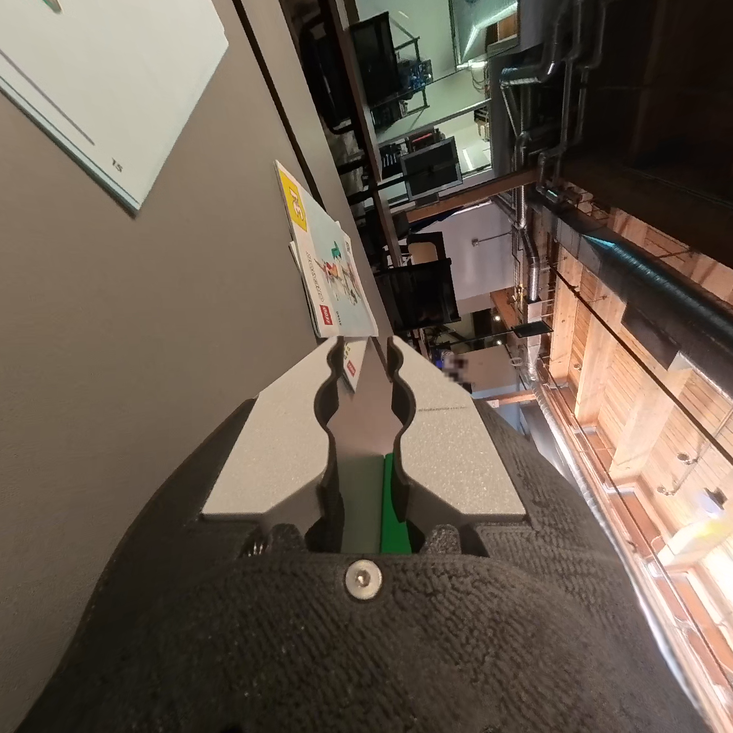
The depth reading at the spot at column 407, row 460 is 0.08 m.
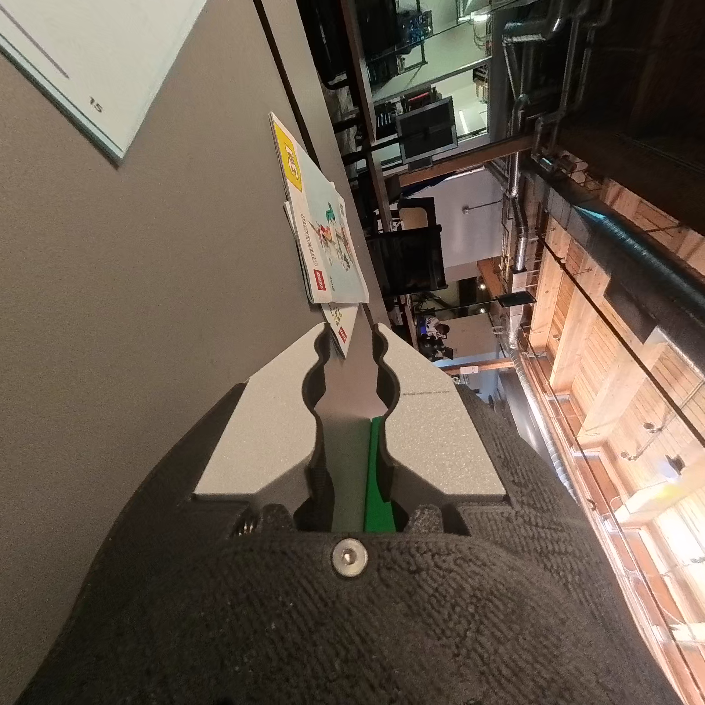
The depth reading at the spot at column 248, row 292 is 0.14 m.
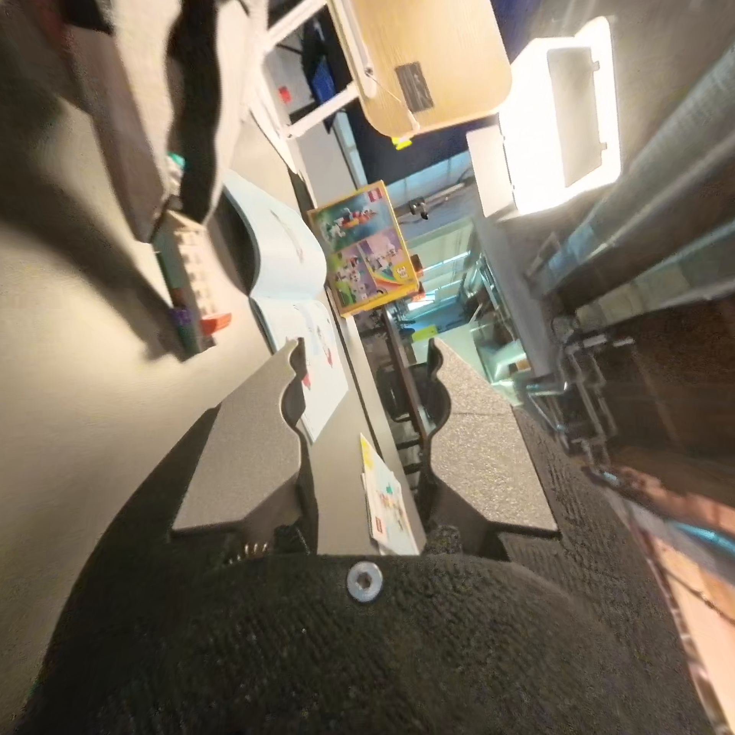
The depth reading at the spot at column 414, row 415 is 2.45 m.
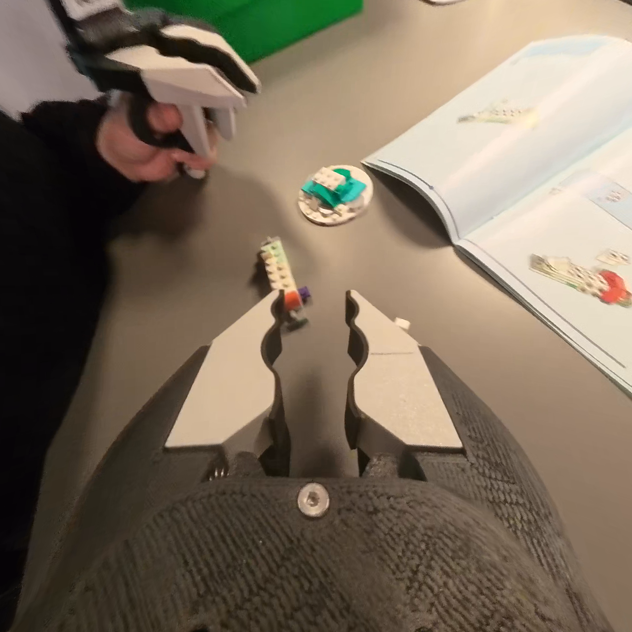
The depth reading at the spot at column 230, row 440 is 0.06 m.
